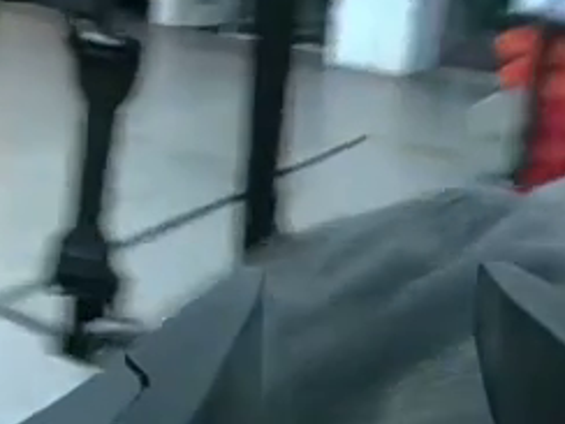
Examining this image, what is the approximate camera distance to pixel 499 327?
9.6cm

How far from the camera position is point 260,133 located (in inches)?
29.09

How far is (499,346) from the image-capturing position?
0.10 meters

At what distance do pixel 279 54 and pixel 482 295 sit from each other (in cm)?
63.2

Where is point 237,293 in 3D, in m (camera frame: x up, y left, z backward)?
(-0.010, 0.005, -0.093)

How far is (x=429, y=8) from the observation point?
211.17 inches

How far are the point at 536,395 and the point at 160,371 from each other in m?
0.04

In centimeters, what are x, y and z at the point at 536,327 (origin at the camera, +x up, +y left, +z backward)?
(-1.3, -2.9, -8.4)

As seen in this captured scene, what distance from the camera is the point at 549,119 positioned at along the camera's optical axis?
99.48 inches

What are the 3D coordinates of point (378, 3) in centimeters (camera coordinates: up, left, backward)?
(155.9, -72.2, -548.8)

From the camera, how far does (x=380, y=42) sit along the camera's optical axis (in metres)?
5.56

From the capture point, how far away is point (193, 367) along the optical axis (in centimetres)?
7.3

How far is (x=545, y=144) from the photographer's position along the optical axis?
2.55 meters

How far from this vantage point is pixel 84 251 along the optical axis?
0.98m

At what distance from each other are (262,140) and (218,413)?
0.67m
